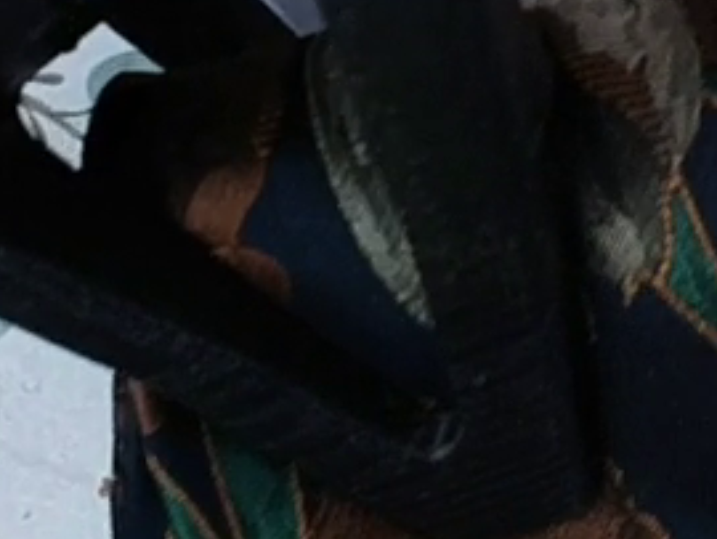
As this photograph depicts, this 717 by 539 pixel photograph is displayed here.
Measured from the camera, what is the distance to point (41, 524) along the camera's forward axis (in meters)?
0.136

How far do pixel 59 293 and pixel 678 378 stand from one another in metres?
0.050

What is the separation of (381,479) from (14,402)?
0.084 meters

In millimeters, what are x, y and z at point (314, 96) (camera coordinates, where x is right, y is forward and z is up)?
(-4, 76, 15)

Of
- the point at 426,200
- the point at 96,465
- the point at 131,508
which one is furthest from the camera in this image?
the point at 96,465

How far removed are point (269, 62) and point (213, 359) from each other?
2.7 centimetres

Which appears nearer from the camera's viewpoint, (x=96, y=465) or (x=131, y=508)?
(x=131, y=508)

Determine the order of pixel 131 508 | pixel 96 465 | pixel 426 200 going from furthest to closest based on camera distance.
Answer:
1. pixel 96 465
2. pixel 131 508
3. pixel 426 200

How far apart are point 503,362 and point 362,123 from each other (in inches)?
0.92

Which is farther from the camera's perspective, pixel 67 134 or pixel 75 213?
pixel 67 134

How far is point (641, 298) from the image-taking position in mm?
70

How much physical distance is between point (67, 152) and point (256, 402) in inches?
3.33

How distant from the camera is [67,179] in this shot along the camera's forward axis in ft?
0.241

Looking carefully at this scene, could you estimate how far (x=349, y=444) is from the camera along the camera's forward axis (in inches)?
3.02

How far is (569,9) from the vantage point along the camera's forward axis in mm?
71

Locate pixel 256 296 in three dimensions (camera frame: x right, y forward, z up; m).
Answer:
(-0.009, 0.078, -0.002)

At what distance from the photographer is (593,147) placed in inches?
2.73

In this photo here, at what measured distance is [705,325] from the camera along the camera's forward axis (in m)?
0.069

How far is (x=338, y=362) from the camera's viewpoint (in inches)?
3.05

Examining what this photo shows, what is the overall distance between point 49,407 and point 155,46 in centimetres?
6.2

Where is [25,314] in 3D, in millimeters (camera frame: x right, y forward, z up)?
(-27, 70, -4)

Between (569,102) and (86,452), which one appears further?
(86,452)

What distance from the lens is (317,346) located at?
77 mm
